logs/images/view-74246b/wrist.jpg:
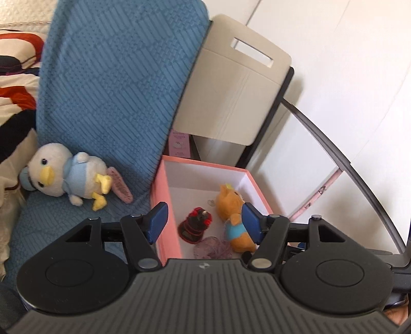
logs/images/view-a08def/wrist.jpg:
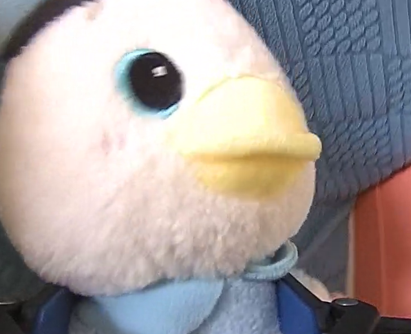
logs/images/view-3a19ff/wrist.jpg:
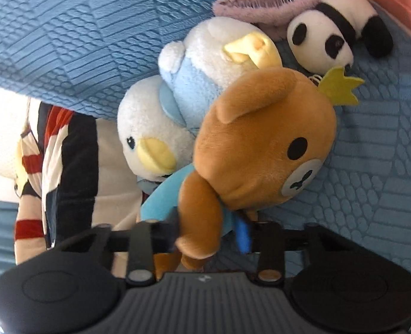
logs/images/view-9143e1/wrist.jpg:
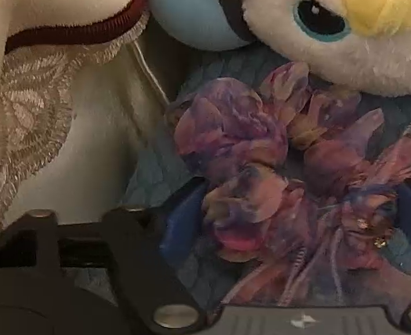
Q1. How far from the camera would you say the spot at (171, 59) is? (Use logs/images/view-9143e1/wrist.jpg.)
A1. Around 23.5 cm.

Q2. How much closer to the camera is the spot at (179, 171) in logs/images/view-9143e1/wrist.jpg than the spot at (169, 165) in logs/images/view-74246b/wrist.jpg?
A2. 36.4 cm.

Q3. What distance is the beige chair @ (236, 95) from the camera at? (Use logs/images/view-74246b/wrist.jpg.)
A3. Around 56.0 cm.

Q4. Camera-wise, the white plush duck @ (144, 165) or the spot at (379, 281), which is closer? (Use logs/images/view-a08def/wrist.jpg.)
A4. The white plush duck @ (144, 165).

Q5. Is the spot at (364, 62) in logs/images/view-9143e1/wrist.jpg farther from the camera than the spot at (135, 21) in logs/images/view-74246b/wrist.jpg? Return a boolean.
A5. False

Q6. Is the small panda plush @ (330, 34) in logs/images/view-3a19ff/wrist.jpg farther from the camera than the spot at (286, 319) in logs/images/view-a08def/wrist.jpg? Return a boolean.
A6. True

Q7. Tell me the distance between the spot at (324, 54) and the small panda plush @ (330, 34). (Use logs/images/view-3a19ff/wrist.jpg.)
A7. Around 1.9 cm.

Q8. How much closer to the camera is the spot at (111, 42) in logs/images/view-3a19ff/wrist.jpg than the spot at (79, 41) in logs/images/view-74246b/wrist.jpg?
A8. 11.4 cm.

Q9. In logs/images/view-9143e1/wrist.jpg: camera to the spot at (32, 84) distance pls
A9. Around 14.6 cm.

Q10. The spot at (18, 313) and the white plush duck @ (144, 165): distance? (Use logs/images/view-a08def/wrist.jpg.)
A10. Around 5.0 cm.

